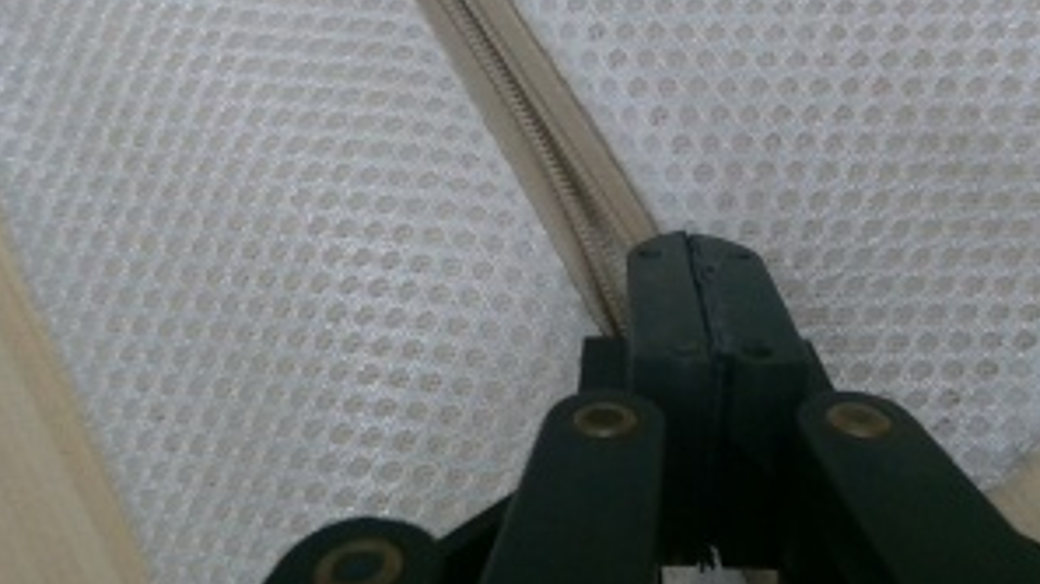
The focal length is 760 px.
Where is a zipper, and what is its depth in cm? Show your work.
Position in the image: (477, 29)
Edges: (466, 87), (540, 46)
Span in pixels = √((540 − 466)² + (87 − 46)²) = 85 px
Real span ≈ 1.3 cm
Distance = focal length × real span ÷ span in pixels = 760 × 1.3 ÷ 85 = 11.6 cm
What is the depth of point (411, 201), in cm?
11.7
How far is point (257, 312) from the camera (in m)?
0.12
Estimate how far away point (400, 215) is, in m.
0.12
